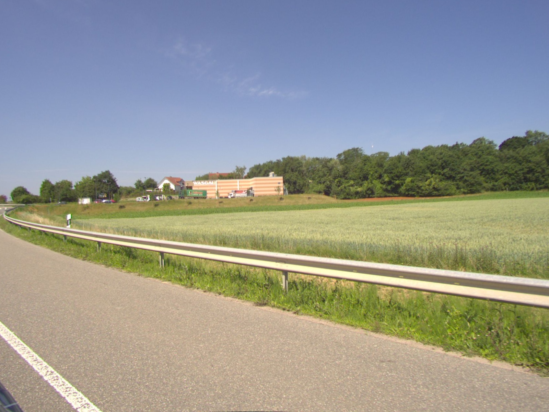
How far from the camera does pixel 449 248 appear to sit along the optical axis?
11.7m

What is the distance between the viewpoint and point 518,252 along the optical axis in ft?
35.1

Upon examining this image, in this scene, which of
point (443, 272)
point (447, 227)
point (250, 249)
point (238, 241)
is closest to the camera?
point (443, 272)

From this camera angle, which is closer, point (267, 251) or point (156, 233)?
point (267, 251)

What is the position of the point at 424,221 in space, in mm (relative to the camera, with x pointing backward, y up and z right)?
(-24647, -1036, 10458)

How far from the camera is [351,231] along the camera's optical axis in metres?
17.2

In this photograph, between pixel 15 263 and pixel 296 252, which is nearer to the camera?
pixel 15 263

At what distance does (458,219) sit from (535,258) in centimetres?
1520

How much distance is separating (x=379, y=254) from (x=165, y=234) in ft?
50.7

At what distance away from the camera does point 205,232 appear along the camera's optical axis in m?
20.9

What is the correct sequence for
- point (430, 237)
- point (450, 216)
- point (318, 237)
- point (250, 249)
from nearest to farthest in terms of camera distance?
point (430, 237)
point (318, 237)
point (250, 249)
point (450, 216)

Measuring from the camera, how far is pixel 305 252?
1446 centimetres

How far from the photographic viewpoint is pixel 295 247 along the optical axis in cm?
1567

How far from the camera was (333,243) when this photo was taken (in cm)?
1435

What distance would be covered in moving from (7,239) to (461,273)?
21484 mm

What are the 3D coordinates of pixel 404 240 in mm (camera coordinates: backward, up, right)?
(-13333, -1269, 4908)

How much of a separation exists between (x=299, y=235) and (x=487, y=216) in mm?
15927

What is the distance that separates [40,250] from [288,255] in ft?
32.8

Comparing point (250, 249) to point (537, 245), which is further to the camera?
point (250, 249)

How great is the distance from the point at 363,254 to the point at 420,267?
259 cm

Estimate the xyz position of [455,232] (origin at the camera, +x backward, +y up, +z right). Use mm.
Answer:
(-16326, -1189, 8342)

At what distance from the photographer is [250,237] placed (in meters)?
17.5

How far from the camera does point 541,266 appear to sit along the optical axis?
397 inches
